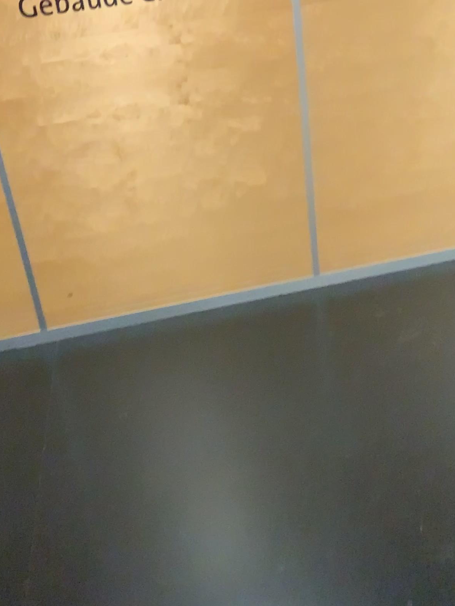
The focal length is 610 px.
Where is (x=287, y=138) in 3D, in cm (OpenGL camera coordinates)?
(33, 91, -337)

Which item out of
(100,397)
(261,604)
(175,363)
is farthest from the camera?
(175,363)

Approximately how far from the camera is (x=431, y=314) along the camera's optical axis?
3096 millimetres

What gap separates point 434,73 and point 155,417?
2.43 m

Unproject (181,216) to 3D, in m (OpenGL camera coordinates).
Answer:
(-0.26, 0.48, -3.40)

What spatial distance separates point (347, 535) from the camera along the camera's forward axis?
6.09 ft

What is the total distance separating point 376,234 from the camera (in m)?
3.69

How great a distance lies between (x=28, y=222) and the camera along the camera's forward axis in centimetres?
325

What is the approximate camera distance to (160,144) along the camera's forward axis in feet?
10.6

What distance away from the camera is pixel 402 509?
193 cm

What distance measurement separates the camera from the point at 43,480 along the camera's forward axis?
7.48ft

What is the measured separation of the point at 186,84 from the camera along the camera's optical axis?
3150mm

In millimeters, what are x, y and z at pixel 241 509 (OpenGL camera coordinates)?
(45, -670, -2013)

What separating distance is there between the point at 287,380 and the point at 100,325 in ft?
4.15

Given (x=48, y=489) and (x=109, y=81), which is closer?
(x=48, y=489)

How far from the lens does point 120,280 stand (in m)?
3.46

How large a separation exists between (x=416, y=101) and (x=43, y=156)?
2.08 m

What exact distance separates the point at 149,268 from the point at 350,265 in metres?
1.22

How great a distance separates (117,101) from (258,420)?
1.78 m

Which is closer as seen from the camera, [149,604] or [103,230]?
[149,604]

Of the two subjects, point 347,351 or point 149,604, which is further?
point 347,351

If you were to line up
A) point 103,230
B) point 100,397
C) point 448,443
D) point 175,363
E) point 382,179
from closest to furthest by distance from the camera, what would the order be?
1. point 448,443
2. point 100,397
3. point 175,363
4. point 103,230
5. point 382,179

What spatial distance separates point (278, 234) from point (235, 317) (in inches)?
22.1
